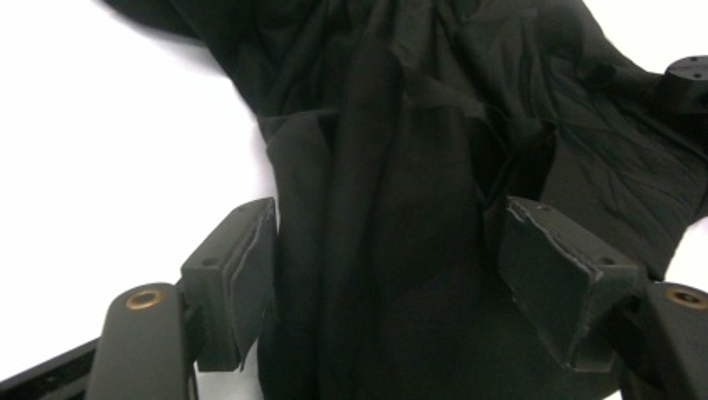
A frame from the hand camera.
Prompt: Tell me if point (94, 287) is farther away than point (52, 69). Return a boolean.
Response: False

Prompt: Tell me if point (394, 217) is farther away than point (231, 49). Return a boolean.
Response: False

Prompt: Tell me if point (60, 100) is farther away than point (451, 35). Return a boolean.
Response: False

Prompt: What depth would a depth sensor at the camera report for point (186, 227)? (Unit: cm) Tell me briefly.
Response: That's 12.0 centimetres.

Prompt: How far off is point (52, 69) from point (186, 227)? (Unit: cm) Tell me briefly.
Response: approx 7.7 centimetres

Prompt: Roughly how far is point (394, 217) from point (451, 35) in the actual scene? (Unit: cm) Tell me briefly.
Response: The distance is about 12.1 centimetres.

